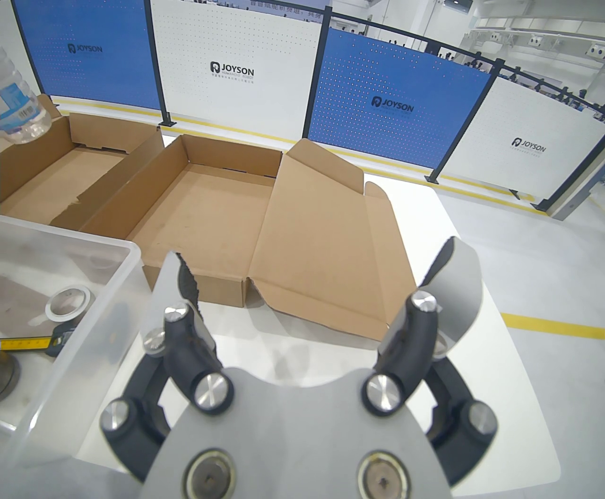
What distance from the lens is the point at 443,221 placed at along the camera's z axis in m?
0.515

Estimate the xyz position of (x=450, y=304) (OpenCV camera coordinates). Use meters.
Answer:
(0.053, 0.023, 0.079)

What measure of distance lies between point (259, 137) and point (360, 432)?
265.6cm

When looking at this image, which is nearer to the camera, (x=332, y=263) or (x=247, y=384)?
(x=247, y=384)

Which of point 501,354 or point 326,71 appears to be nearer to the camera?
point 501,354

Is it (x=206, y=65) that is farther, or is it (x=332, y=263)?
(x=206, y=65)

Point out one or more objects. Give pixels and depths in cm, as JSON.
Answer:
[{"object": "tray", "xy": [95, 265], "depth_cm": 25.2}]

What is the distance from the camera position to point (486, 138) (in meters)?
2.106

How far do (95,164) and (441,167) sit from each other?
2786 mm

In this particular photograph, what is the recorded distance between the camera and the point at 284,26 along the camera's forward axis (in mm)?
1761

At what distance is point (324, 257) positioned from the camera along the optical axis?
333 millimetres

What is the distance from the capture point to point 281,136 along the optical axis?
2.401 m

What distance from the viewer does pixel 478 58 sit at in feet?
5.690

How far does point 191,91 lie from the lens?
2191 mm

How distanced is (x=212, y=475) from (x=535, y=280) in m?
2.368

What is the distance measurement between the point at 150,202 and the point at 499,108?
109.66 inches

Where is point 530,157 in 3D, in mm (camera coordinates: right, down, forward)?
(2320, -841, 2143)

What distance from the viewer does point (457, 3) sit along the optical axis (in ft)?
7.839
